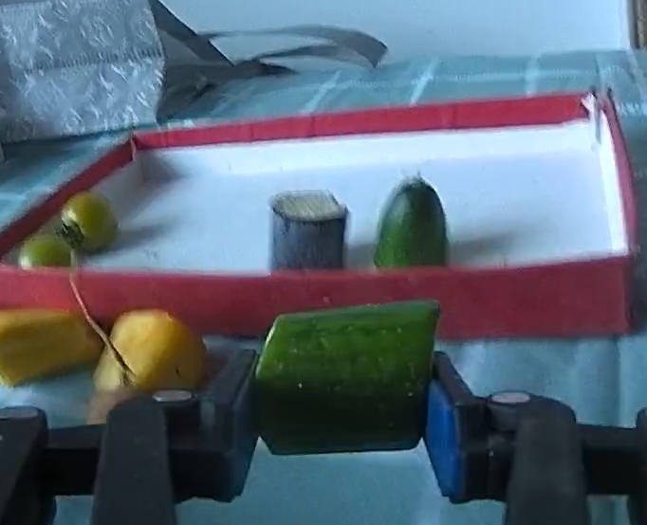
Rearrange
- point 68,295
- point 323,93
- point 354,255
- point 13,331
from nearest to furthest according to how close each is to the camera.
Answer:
1. point 13,331
2. point 68,295
3. point 354,255
4. point 323,93

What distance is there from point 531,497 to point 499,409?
26mm

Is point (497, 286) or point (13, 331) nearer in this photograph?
point (497, 286)

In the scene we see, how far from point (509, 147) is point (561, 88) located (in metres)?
0.15

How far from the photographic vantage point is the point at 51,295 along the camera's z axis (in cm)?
31.1

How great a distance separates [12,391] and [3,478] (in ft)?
0.77

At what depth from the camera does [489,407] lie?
9.9 cm

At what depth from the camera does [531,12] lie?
73.4 centimetres

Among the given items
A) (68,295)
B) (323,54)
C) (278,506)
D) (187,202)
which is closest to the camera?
(278,506)

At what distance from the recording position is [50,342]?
285mm

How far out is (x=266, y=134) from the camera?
45.1 centimetres

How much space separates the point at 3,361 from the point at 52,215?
5.53 inches

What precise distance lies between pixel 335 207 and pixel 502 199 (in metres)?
0.10

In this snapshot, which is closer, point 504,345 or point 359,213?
point 504,345

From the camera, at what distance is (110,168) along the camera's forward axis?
455 millimetres

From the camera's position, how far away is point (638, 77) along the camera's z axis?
0.50 meters

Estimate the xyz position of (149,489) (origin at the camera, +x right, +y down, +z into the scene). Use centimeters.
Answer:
(-1.9, 2.5, 7.3)

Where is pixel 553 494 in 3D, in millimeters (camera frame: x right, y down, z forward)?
(25, 26, 71)

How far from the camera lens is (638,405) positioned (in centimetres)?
21.3

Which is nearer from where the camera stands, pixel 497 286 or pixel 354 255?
pixel 497 286

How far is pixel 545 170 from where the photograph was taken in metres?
0.38

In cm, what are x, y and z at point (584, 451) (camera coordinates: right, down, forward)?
(3.3, 2.5, 8.5)

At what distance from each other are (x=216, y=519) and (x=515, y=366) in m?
0.12
